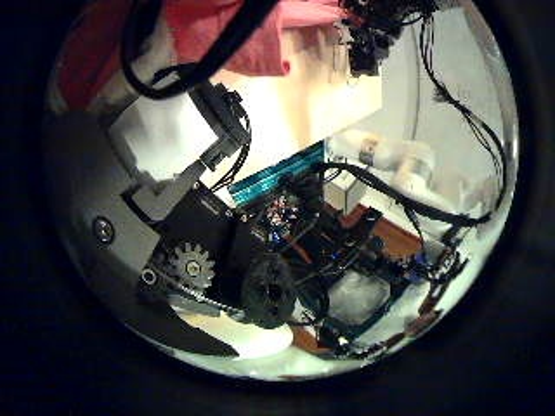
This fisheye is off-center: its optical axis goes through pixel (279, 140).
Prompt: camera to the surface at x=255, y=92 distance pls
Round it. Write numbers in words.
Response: twenty-three centimetres

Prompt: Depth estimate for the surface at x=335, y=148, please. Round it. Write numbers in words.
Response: forty-one centimetres

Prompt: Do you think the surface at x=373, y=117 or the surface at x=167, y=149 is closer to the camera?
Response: the surface at x=167, y=149

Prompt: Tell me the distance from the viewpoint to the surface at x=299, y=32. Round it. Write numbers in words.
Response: twenty-three centimetres

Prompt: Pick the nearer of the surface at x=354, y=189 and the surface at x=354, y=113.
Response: the surface at x=354, y=113

